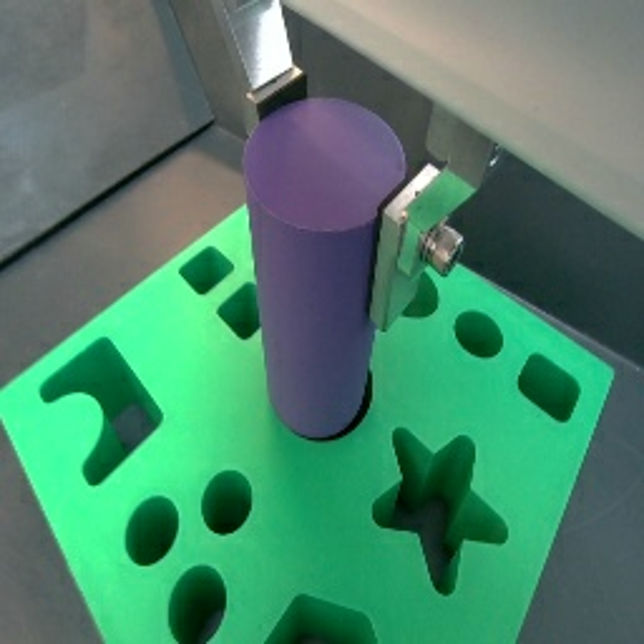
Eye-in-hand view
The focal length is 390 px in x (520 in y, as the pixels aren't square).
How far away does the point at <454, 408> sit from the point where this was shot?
19.4 cm
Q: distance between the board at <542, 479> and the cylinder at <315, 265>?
13.5 cm
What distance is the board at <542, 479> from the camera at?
17.5 cm
